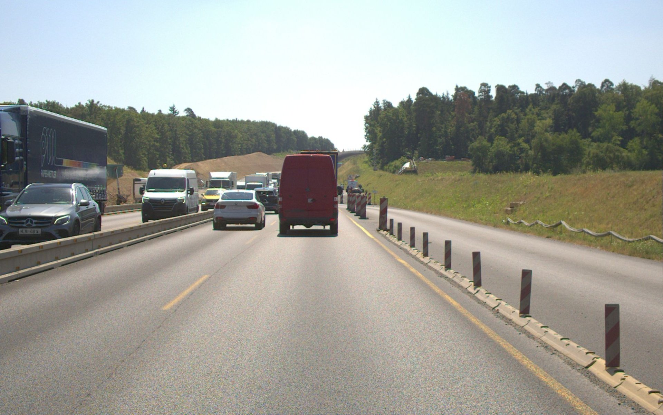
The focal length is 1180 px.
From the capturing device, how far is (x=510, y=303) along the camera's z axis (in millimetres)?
14910

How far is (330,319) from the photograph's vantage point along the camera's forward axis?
1382 cm

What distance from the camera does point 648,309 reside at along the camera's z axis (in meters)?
15.3

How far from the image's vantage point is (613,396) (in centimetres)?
872

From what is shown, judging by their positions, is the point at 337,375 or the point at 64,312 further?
the point at 64,312

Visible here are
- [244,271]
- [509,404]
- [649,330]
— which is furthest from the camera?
[244,271]

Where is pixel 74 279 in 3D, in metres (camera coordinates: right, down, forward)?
(-4.18, 1.24, 19.37)

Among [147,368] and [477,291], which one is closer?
[147,368]

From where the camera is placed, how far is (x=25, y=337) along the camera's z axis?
12.0m

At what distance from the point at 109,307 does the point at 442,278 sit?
274 inches

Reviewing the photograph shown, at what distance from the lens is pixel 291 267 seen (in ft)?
73.9

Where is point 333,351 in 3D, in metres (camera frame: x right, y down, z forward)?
(0.04, 1.38, 11.11)

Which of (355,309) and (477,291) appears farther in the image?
(477,291)

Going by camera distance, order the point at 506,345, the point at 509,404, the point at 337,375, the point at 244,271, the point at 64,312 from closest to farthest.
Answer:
the point at 509,404
the point at 337,375
the point at 506,345
the point at 64,312
the point at 244,271

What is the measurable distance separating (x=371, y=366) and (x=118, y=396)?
7.91 ft

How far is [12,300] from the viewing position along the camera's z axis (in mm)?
15776

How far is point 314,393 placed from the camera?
8802 mm

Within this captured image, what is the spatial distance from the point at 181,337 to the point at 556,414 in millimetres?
4909

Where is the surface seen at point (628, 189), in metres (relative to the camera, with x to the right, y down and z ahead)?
(13.05, -0.59, 51.63)

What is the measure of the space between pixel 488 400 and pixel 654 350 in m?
3.50

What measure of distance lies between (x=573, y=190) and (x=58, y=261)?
43812mm

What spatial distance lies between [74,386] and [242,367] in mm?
1611

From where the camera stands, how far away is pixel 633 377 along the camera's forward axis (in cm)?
923
